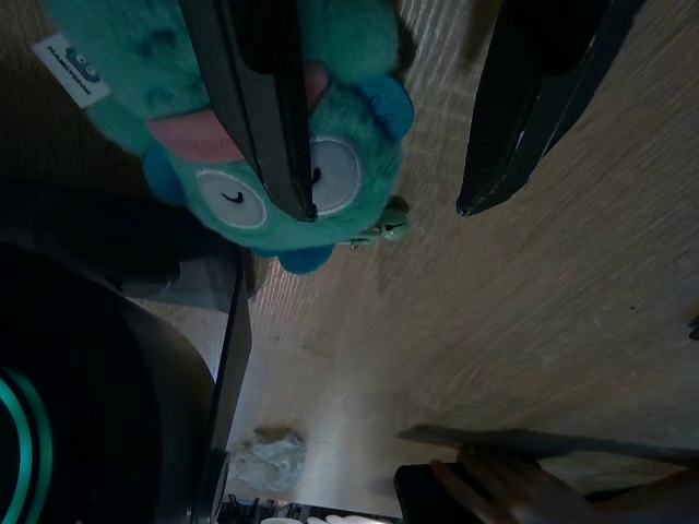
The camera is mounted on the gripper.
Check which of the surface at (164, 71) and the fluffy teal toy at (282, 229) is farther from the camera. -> The fluffy teal toy at (282, 229) is deeper.
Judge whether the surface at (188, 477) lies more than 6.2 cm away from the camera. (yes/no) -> Yes.
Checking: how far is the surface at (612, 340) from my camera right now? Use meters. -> 0.243 m from the camera.
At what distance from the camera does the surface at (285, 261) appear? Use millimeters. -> Looks like 154 mm.
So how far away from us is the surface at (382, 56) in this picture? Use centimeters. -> The camera is 10.3 cm from the surface at (382, 56).
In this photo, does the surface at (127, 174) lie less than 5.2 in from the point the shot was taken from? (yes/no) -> No.
